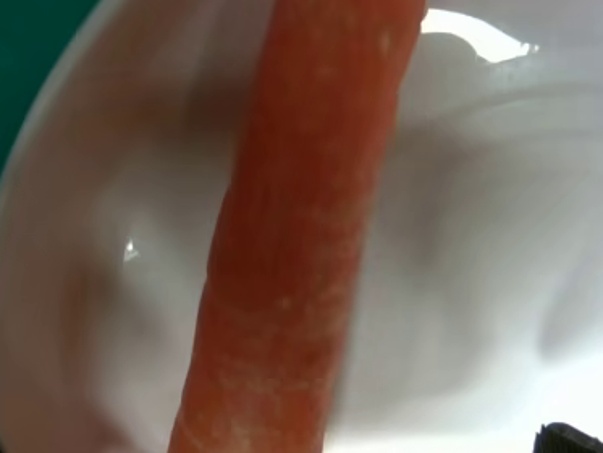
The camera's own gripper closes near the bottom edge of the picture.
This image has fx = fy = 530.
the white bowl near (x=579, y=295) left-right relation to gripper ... right
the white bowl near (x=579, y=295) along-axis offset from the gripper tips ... 0.02 m
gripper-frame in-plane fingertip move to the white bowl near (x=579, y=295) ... right: 0.06 m; up: 0.02 m
